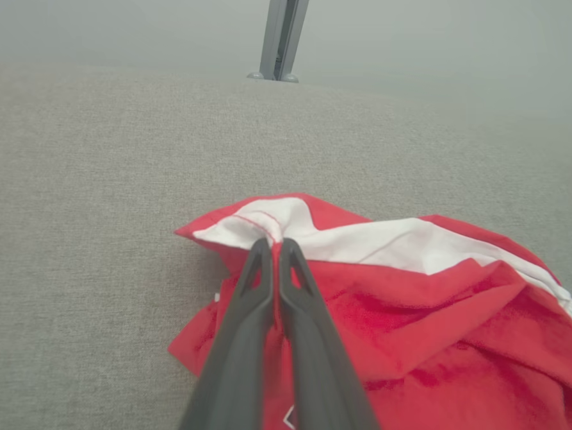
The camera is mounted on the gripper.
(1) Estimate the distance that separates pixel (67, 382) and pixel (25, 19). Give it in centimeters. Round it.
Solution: 62cm
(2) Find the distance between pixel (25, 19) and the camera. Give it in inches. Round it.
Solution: 19in
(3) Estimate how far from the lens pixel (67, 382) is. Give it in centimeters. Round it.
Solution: 15cm
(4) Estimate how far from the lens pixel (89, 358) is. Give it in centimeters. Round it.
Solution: 16cm
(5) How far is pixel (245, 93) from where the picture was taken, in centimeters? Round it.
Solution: 35cm
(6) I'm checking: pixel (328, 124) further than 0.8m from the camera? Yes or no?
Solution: no
